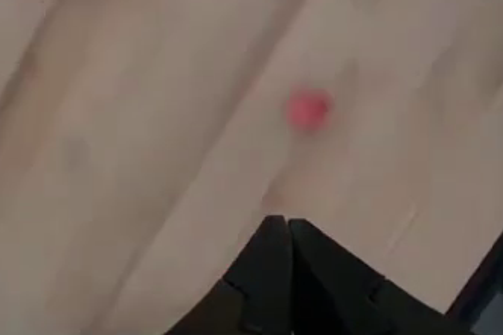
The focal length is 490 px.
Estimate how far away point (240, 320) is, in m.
0.063
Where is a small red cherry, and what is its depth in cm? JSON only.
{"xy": [309, 102], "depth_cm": 32.7}
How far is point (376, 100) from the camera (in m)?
0.328
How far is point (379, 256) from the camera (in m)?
0.340
